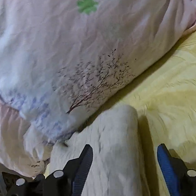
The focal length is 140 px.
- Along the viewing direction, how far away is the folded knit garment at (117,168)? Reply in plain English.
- In this image, the depth of the folded knit garment at (117,168) is roughly 129 mm.
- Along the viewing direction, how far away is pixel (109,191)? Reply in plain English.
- In this image, the depth of pixel (109,191) is roughly 119 mm.
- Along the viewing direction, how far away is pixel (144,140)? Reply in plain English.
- In this image, the depth of pixel (144,140) is roughly 154 mm.
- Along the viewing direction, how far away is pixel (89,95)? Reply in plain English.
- In this image, the depth of pixel (89,95) is roughly 211 mm.
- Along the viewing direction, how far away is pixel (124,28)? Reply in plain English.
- In this image, the depth of pixel (124,28) is roughly 141 mm.
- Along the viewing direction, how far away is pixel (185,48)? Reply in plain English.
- In this image, the depth of pixel (185,48) is roughly 148 mm.
